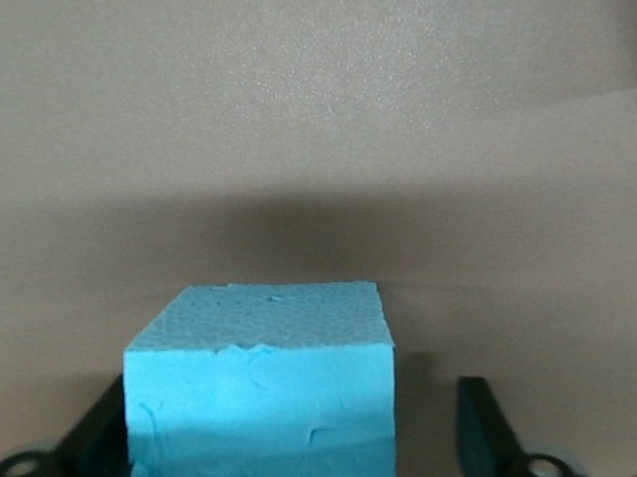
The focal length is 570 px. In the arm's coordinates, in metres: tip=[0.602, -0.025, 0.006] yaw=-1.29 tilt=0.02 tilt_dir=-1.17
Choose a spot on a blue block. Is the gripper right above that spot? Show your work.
Blue block: at (259, 398)
Where the gripper would land: (304, 393)
Error right in the image ≈ -0.007 m
Error up in the image ≈ 0.020 m
Image right, in the arm's axes = (cos(yaw), sin(yaw)) = (cos(-1.29), sin(-1.29)) = (0.277, -0.961)
Image up, in the arm's axes = (-sin(yaw), cos(yaw)) = (0.961, 0.277)
Move = error right × image right + error up × image up = -0.007 × (0.277, -0.961) + 0.020 × (0.961, 0.277) = (0.017, 0.012) m
Goal = tip + move = (0.602, -0.025) + (0.017, 0.012) = (0.619, -0.013) m
Length of the move = √(0.017² + 0.012²) = 0.021 m
Lined up (within 0.02 m)? 0.021 ≥ 0.02, so no
